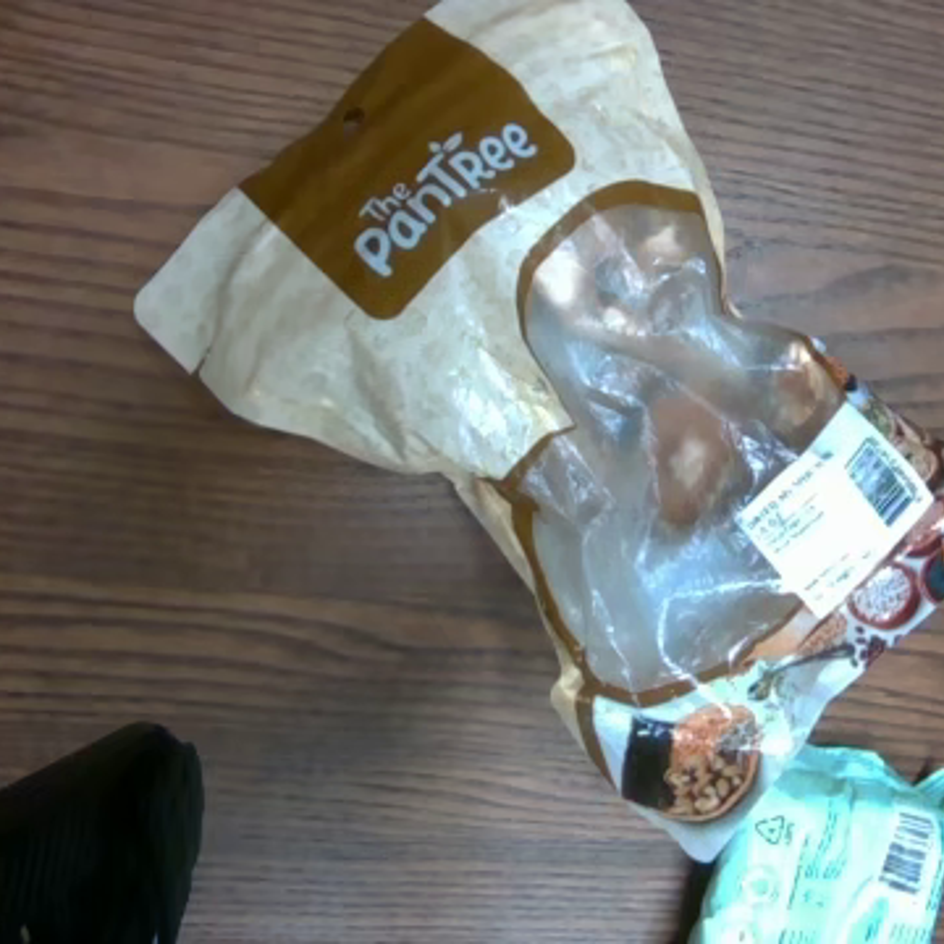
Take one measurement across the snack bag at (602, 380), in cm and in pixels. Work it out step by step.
Actual size ≈ 20.8 cm
Edge pixels: (330, 114), (880, 651)
Size in the image = √((880 − 330)² + (651 − 114)²) = 769 px
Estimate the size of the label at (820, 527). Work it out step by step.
Actual size ≈ 4.6 cm
Edge pixels: (780, 569), (894, 450)
Size in the image = √((894 − 780)² + (569 − 450)²) = 165 px
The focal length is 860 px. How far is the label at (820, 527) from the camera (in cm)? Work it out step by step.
Distance = focal length × actual size ÷ size in the image = 860 × 4.6 ÷ 165 = 24.0 cm
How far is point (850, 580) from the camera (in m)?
0.24
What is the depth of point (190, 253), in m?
0.22
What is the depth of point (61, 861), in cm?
7.5
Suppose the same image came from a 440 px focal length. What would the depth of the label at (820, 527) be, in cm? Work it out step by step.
Distance = focal length × actual size ÷ size in the image = 440 × 4.6 ÷ 165 = 12.3 cm
